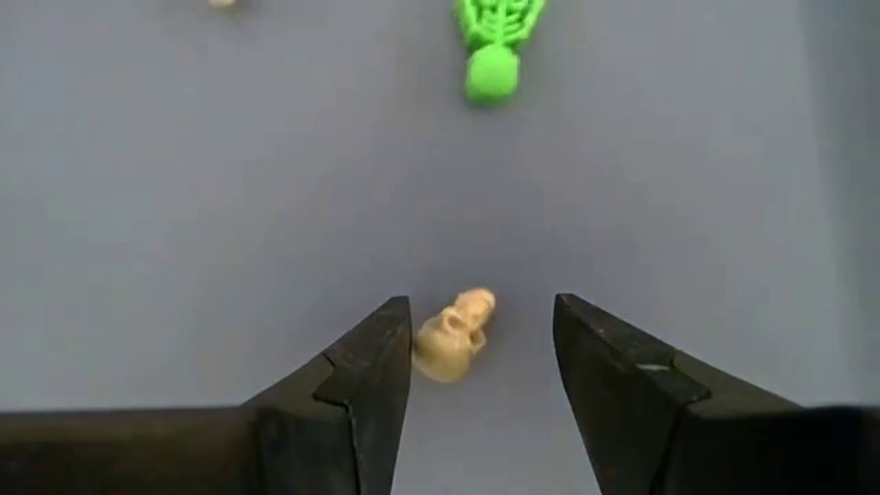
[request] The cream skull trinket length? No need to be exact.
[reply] That's around 1 inch.
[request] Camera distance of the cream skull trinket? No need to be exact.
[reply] Close to 4 inches.
